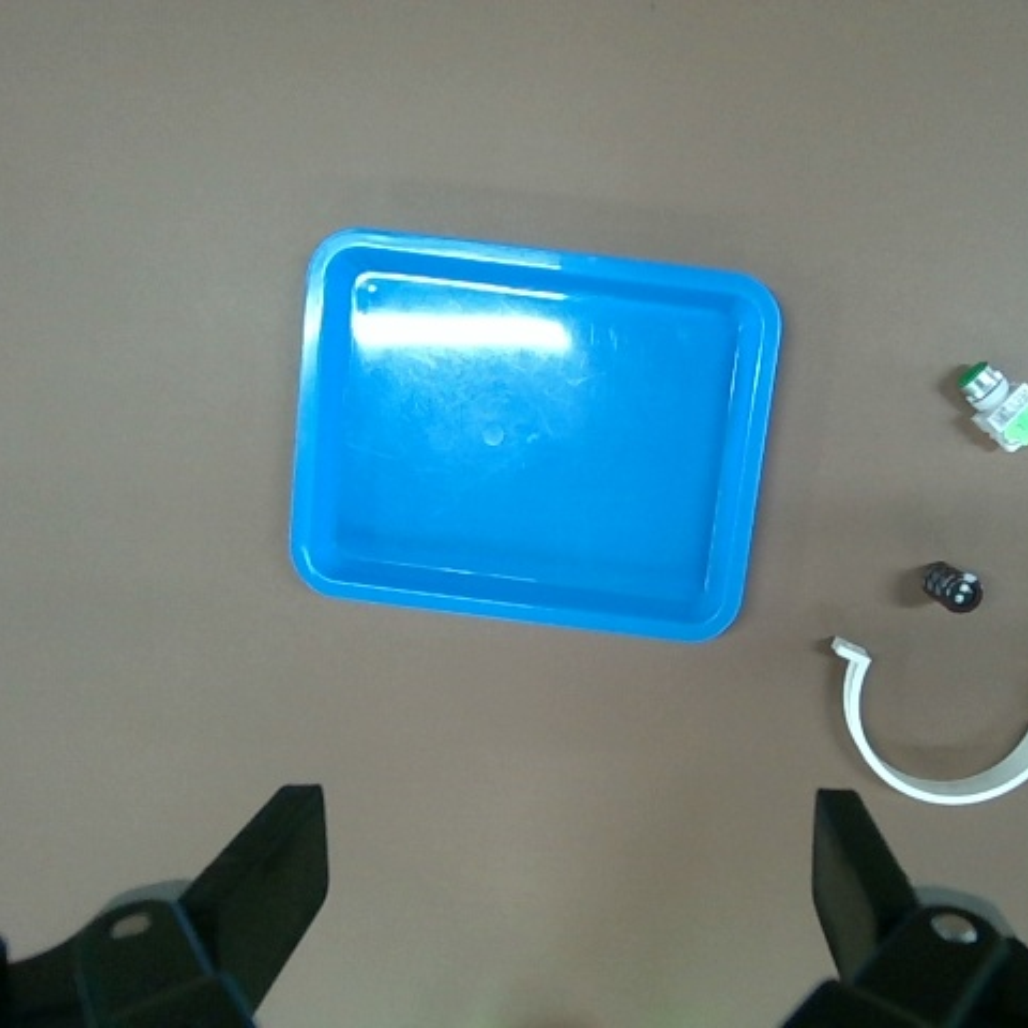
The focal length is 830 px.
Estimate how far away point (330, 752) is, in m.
0.654
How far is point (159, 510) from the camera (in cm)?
63.0
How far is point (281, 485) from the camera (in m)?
0.625
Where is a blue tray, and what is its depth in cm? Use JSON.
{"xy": [532, 429], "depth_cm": 61.5}
